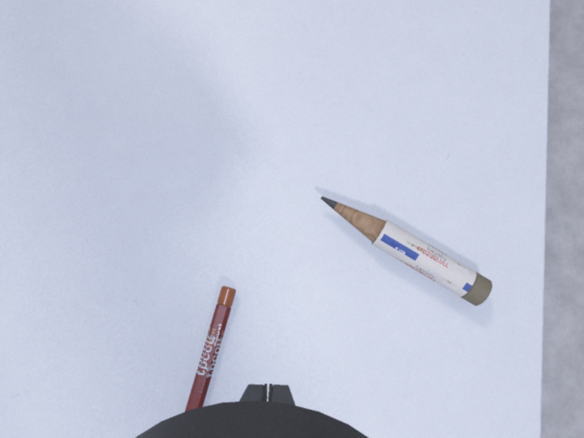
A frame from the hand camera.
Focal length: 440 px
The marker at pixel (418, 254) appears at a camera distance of 27.4 cm.
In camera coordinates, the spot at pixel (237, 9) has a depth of 31.9 cm.
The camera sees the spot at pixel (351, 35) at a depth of 31.8 cm.
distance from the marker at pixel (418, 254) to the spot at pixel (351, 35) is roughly 16.4 cm
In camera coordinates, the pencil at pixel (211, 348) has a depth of 27.1 cm.
